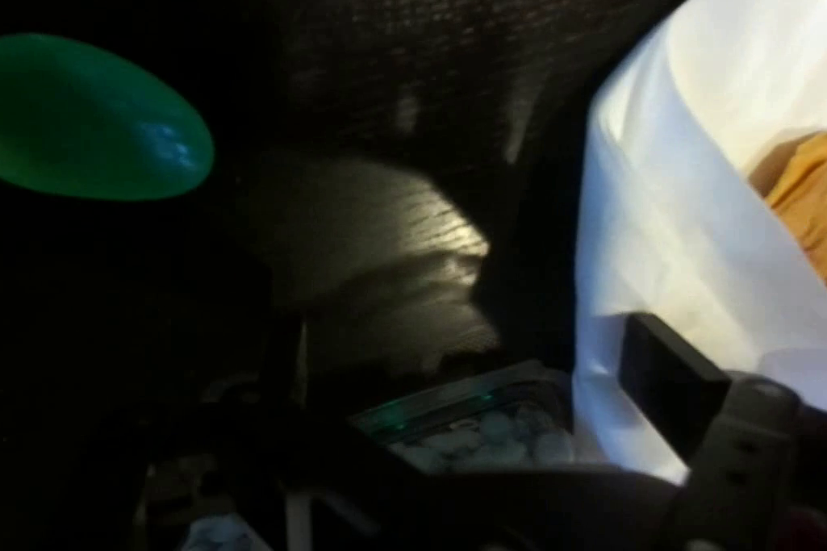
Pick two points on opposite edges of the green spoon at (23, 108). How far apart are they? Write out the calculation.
Physical span ≈ 3.0 cm
Edge pixels: (5, 180), (42, 34)
Span in the image = √((42 − 5)² + (180 − 34)²) = 151 px
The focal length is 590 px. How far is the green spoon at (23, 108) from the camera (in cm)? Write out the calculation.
Depth = focal length × physical span ÷ span in the image = 590 × 3.0 ÷ 151 = 11.7 cm
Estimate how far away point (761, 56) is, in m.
0.162
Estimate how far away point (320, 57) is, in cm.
13.6
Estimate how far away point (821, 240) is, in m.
0.193
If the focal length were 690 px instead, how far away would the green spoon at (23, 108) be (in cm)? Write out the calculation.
Depth = focal length × physical span ÷ span in the image = 690 × 3.0 ÷ 151 = 13.7 cm
